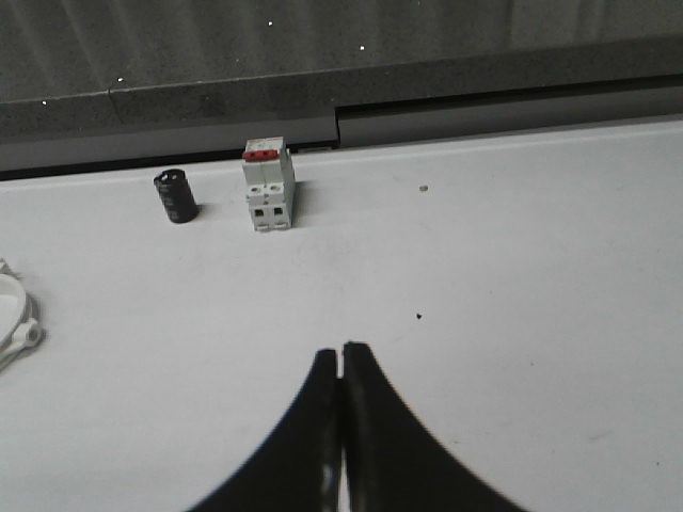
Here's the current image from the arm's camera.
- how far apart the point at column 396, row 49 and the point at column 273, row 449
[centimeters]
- Approximately 52.9 centimeters.
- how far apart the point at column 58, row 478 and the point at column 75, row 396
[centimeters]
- Approximately 6.2 centimeters.
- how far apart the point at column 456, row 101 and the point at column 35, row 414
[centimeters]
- Approximately 47.8 centimeters.
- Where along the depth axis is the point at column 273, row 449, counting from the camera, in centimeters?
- About 7.5 centimeters.
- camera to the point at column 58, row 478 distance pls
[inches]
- 12.9 inches from the camera.
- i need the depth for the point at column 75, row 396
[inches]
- It's roughly 14.8 inches from the lens.
